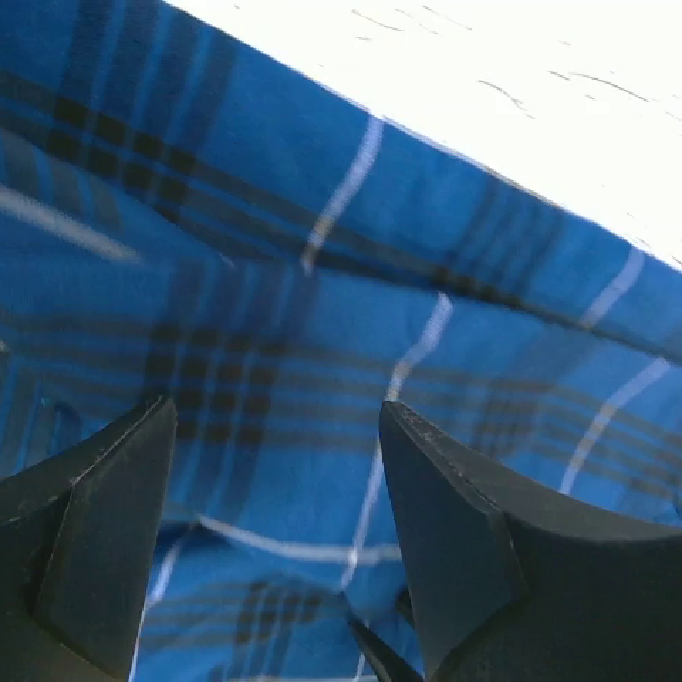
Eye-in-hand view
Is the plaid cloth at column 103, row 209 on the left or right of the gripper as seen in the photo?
left
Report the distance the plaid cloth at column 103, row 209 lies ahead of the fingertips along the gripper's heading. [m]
0.047 meters
